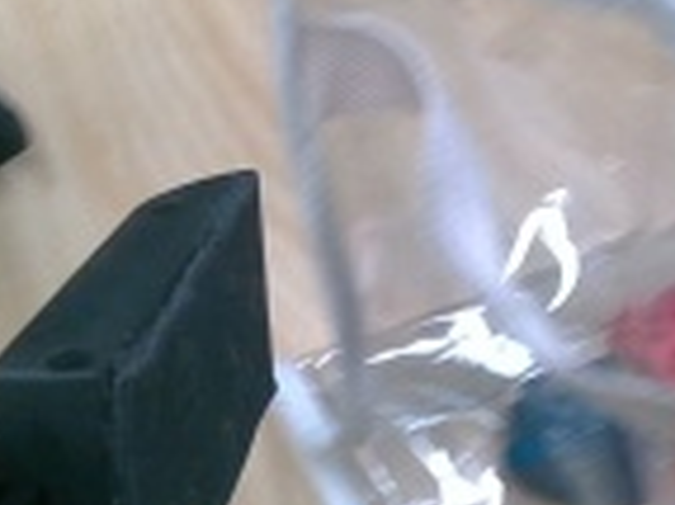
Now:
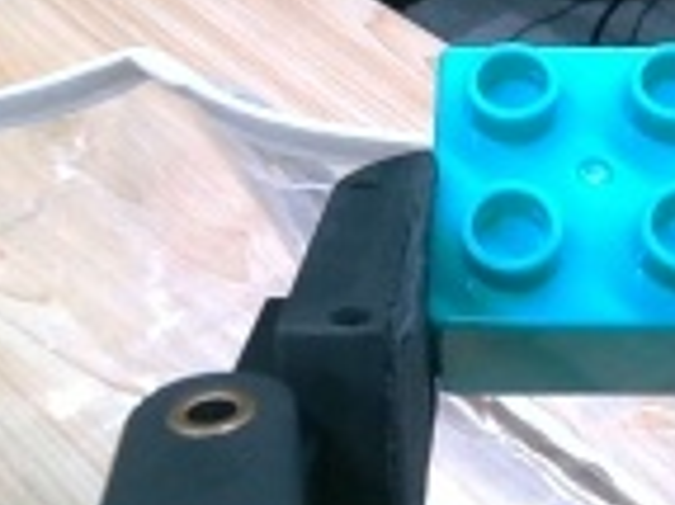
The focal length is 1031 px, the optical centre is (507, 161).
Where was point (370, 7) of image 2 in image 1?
out of view
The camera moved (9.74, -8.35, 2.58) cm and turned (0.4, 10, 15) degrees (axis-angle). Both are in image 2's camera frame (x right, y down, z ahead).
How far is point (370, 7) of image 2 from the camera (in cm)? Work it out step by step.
Same point in image 1: out of view, so can't triangulate
Depth by eye ≈ 57.8 cm
